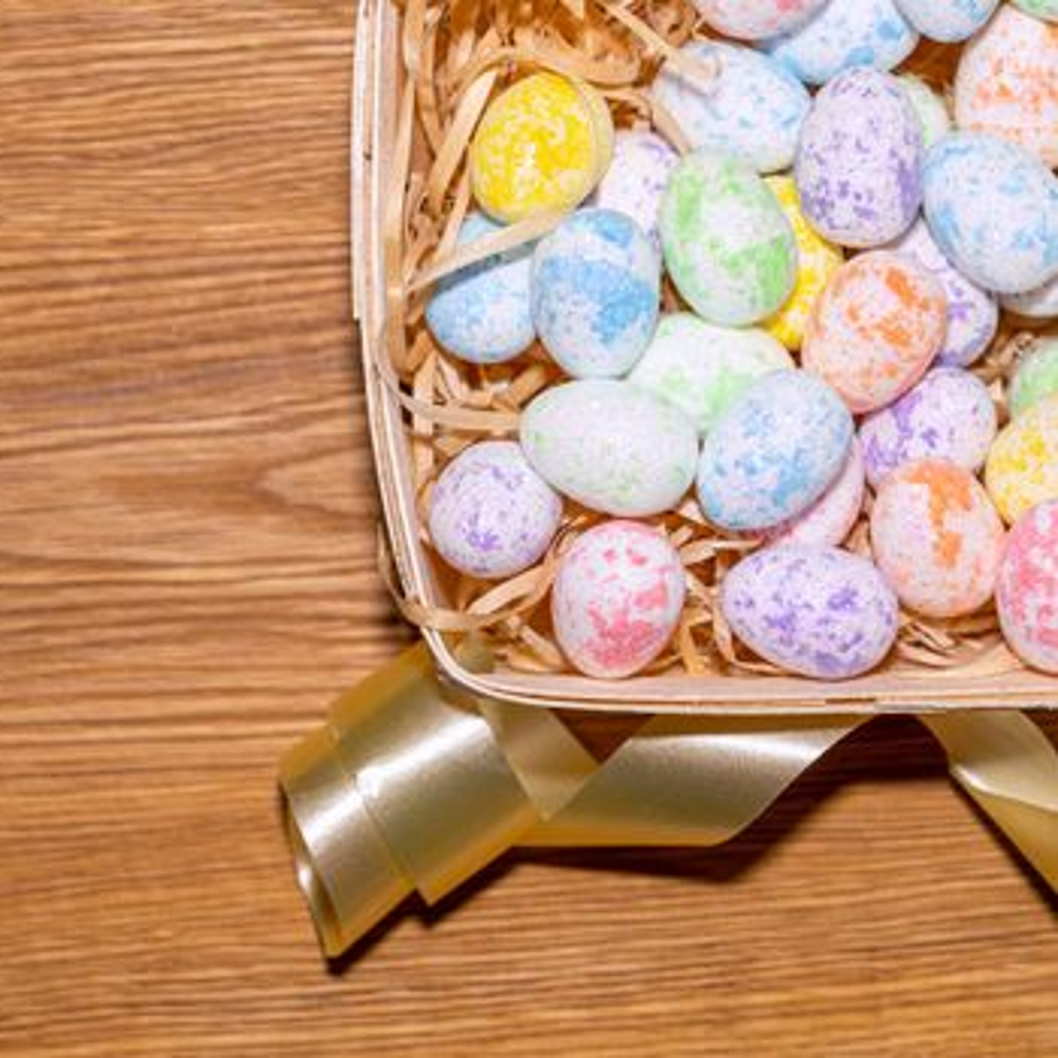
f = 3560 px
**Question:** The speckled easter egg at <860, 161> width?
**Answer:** 0.8 in.

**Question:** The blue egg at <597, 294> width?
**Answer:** 0.9 in.

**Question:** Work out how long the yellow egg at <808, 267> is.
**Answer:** 1.2 in.

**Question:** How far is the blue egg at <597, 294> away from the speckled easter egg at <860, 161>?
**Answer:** 2.0 in.

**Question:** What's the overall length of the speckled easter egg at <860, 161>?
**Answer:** 1.2 in.

